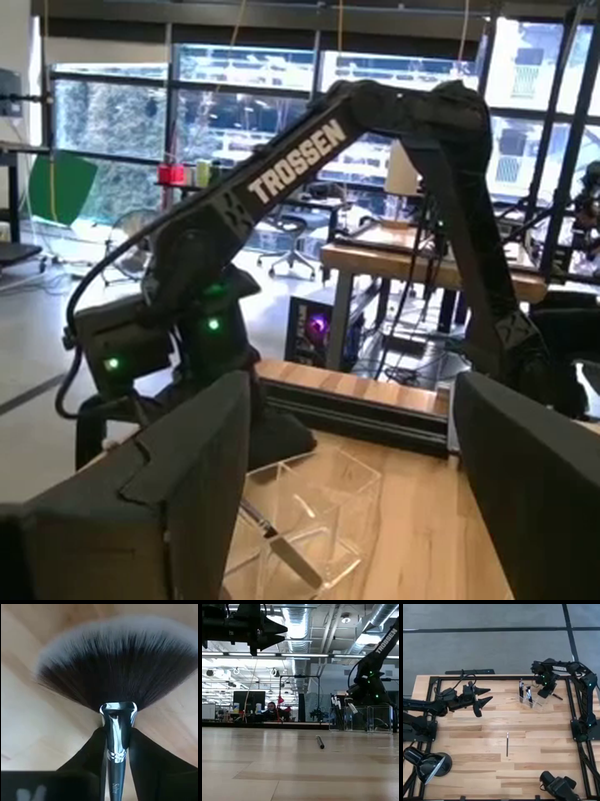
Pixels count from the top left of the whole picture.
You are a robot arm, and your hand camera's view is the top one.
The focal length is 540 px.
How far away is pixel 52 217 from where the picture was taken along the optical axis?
4.63 metres

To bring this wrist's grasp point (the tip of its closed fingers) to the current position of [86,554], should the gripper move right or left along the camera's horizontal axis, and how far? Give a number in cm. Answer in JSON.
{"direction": "left", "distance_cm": 2.9}

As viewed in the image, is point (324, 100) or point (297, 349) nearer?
point (324, 100)

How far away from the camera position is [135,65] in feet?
14.67

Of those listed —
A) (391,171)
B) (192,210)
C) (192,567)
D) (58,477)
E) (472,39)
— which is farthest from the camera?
(472,39)

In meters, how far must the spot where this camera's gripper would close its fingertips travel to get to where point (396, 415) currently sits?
0.59

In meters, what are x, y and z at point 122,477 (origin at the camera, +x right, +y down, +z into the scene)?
(-0.021, 0.021, 0.064)

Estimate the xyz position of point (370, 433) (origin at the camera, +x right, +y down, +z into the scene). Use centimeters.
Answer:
(8.4, 15.9, 63.8)

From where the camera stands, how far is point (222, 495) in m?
0.08

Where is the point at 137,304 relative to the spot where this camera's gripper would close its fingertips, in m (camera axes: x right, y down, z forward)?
(-0.147, -0.017, 0.342)

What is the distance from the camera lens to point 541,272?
1.76 m

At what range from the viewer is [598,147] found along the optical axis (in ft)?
12.54

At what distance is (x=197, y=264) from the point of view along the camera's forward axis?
0.42 meters

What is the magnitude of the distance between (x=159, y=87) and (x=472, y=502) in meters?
4.57

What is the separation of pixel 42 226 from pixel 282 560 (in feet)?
15.96

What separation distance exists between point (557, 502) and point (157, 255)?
38.5 centimetres

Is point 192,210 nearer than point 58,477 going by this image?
Yes

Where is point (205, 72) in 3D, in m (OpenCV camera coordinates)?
(-0.754, -1.823, 4.341)

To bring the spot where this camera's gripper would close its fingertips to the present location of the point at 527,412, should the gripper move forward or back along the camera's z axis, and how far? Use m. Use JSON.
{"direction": "back", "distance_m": 0.025}

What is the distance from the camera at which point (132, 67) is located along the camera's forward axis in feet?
14.70

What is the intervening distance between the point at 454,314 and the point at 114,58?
11.719 ft

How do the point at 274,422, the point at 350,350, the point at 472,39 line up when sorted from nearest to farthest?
the point at 274,422 → the point at 350,350 → the point at 472,39

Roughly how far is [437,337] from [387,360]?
286 mm

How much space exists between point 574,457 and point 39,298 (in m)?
4.03

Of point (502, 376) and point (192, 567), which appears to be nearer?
point (192, 567)

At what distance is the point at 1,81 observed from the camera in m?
3.66

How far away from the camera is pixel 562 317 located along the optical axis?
200.1cm
